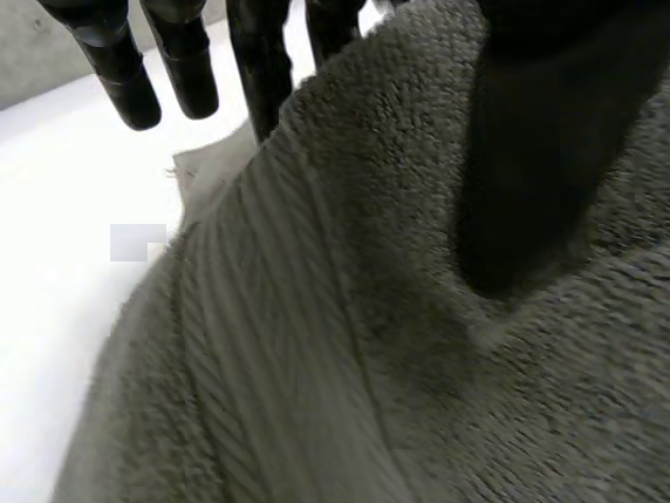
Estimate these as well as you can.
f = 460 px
Estimate depth: the surface at 19,138. (in m) Answer: 0.477 meters
Give the depth of the surface at 145,28 relative to the camera. (in m) Answer: 0.690 meters
Could you estimate how far the surface at 8,153 is from the camera, in m? Answer: 0.447 meters
What's the z-distance of the surface at 21,31 from the camera, in m? Answer: 0.569 meters
Camera distance of the surface at 16,13, in m? Answer: 0.562 meters
How far does the camera sit from the surface at 34,69, in m? Answer: 0.589 meters
If I'm looking through this camera, how far away is the surface at 1,122, in m? Answer: 0.527 meters
